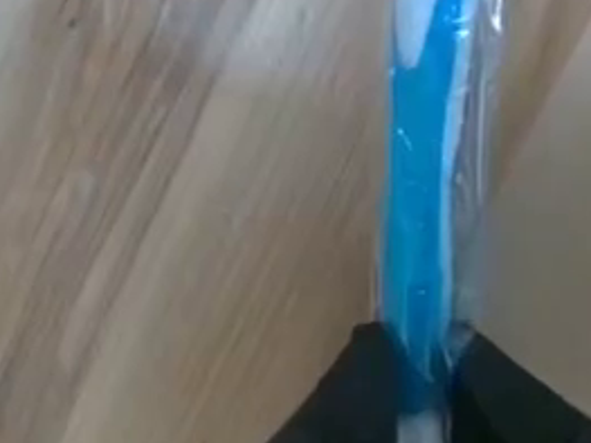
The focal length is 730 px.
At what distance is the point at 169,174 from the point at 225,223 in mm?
10

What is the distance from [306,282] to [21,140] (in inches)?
1.76

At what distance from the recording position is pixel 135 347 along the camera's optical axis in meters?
0.11

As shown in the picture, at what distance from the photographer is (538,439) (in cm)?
6.7

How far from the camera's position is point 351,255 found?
9.8 cm

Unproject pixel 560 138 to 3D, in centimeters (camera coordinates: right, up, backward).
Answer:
(3.3, 1.0, -8.9)

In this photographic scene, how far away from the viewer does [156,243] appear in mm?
104

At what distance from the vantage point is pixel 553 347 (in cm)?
9.4

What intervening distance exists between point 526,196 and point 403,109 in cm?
1.9

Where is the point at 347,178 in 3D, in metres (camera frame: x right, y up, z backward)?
(0.007, 0.006, -0.096)

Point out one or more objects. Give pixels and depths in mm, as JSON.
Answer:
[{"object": "blue toothbrush", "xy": [425, 246], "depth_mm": 91}]

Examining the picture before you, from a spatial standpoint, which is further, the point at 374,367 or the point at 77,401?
the point at 77,401

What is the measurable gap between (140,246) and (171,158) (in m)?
0.01

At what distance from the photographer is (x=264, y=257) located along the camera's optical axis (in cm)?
10.0

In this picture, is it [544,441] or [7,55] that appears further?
[7,55]

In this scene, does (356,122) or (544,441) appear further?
(356,122)

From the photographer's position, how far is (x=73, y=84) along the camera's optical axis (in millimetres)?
102

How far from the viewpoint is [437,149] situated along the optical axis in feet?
0.29
